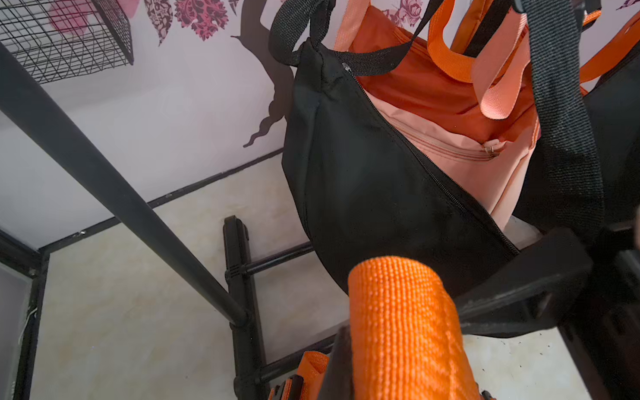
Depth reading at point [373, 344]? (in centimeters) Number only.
6.6

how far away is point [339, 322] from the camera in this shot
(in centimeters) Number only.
47.7

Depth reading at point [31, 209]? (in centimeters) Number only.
60.3

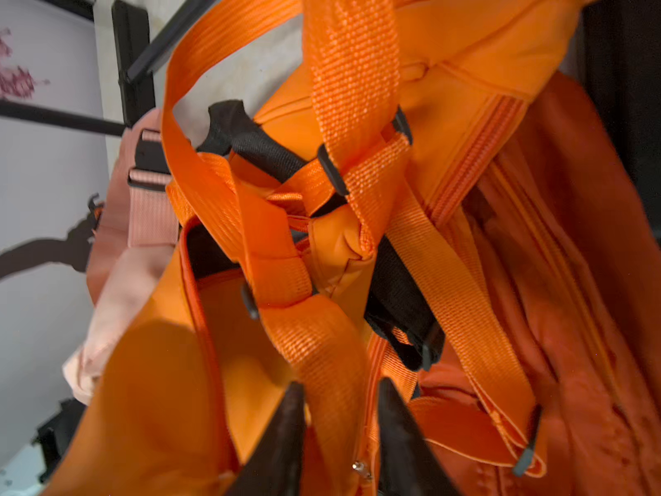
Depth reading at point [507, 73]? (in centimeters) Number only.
9.4

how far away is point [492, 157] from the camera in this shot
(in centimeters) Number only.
10.8

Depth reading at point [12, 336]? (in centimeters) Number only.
57.8

